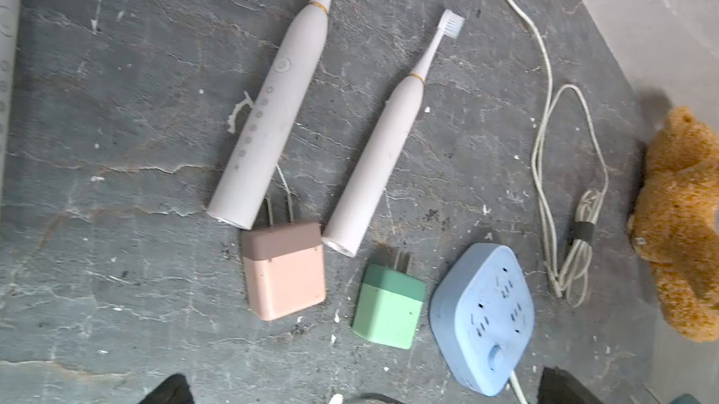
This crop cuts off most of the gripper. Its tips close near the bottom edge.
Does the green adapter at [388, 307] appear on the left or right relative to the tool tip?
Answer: Right.
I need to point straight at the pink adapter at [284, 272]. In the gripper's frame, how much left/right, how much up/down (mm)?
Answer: 46 mm left; 46 mm down.
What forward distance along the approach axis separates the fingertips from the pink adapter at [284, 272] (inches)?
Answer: Roughly 4 in.
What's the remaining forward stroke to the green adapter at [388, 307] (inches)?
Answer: Roughly 5 in.
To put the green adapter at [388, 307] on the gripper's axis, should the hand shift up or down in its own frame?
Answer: Down.
